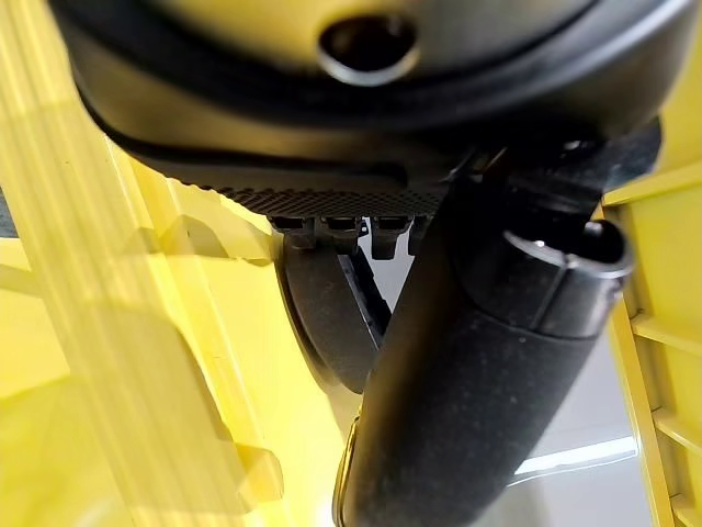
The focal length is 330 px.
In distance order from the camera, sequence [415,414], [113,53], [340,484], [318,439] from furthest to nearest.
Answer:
[318,439] → [340,484] → [415,414] → [113,53]

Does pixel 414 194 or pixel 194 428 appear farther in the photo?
pixel 194 428

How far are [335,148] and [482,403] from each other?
53 millimetres

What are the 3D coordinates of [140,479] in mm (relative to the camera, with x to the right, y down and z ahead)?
(-76, 68, 112)

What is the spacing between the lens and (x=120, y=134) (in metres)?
0.055

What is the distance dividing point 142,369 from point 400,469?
88mm

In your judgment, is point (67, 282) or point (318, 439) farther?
point (318, 439)

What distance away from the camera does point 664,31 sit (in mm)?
41

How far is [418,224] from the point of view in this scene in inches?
5.02

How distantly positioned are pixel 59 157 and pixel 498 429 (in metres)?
0.139

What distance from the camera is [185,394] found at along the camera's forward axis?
10.8cm

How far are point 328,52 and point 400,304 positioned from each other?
0.046 meters

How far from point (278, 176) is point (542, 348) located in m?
0.057

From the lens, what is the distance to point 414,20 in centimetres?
4.1

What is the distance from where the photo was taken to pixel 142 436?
0.111m

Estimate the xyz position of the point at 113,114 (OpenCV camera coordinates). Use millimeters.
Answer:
(-39, -25, 52)

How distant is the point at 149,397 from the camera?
0.357ft

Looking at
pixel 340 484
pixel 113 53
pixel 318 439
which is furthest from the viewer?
pixel 318 439

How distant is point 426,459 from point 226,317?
0.270 feet

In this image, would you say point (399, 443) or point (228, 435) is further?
point (228, 435)

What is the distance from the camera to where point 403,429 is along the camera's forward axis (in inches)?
2.67

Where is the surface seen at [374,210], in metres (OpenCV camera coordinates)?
(0.002, -0.017, 0.084)

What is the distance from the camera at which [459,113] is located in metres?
0.047
